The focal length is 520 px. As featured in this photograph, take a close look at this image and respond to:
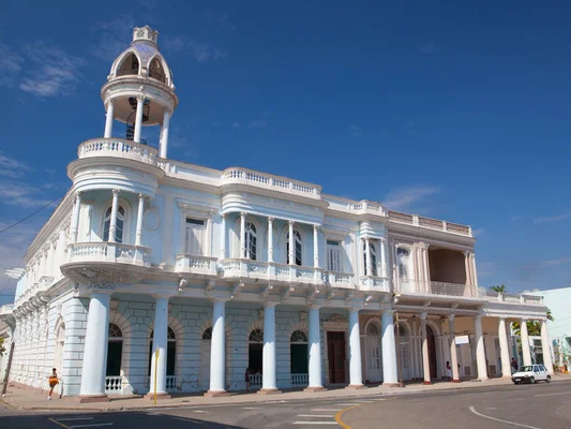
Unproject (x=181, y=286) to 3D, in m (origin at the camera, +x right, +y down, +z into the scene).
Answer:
(-4.82, 3.35, 23.83)

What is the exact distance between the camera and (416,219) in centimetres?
3584

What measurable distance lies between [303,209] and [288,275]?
3966mm

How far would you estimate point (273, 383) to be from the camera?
83.2ft

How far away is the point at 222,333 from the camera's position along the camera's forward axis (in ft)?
80.5

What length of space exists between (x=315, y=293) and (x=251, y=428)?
15.5 meters

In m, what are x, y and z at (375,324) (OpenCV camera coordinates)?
(6.08, 7.42, 34.84)

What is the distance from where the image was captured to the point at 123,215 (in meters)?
24.1

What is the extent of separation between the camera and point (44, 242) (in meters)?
35.6

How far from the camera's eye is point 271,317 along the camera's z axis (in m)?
26.5

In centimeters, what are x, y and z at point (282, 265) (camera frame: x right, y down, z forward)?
(-17, 264, 2670)

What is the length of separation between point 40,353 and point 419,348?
2483 centimetres

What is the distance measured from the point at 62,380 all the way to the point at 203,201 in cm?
1037

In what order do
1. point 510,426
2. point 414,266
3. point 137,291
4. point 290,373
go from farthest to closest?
point 414,266 > point 290,373 > point 137,291 > point 510,426

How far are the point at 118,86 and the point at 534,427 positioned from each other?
24.1m

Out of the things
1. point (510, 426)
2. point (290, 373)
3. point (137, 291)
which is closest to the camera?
point (510, 426)

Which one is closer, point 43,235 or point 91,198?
point 91,198

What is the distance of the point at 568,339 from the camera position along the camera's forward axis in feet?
185

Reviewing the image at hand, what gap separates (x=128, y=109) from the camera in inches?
1166

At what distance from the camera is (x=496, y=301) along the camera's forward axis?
3843 centimetres

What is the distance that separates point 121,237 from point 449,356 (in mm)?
26757

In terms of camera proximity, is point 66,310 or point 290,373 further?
point 290,373

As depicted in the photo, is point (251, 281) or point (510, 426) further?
point (251, 281)
